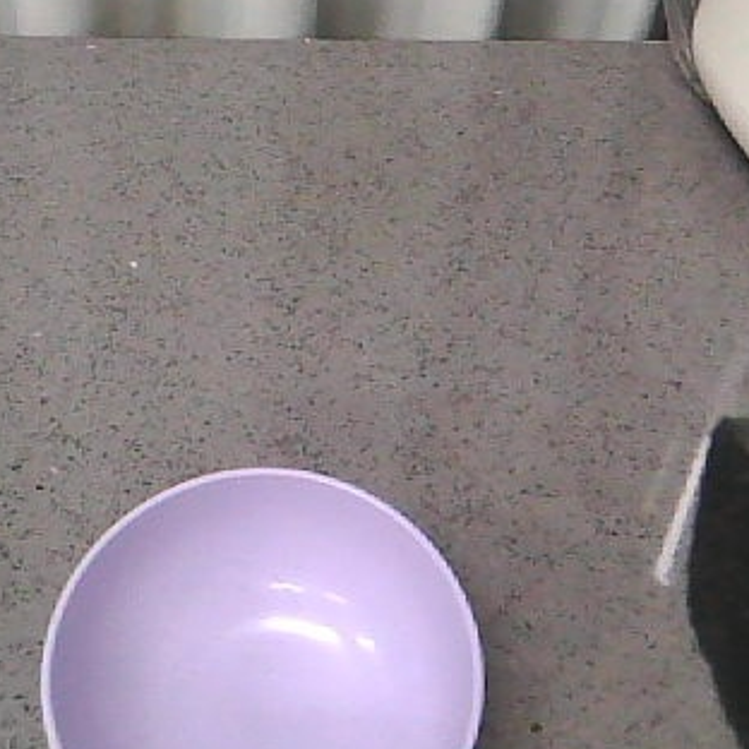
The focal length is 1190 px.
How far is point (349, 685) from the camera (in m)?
0.403
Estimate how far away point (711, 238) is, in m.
0.613
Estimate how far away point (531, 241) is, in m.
0.604
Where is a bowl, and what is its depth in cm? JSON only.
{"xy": [265, 646], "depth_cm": 41.3}
